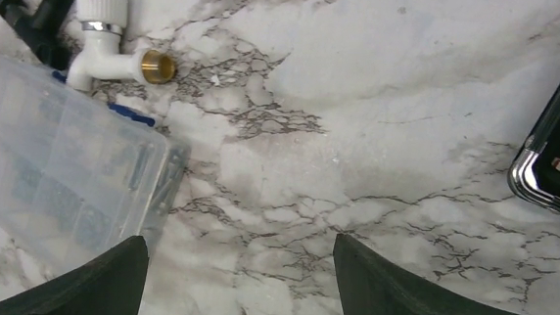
How far to the left or right of where the gripper is pointing is the white tap located at x=108, y=24 (meters)? Return JSON. Use signs: + is right.
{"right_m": -0.11}
How far forward must the end effector still travel before its fingertips draw level with the white tap located at x=108, y=24 (meters)? Return JSON.
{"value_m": 0.21}
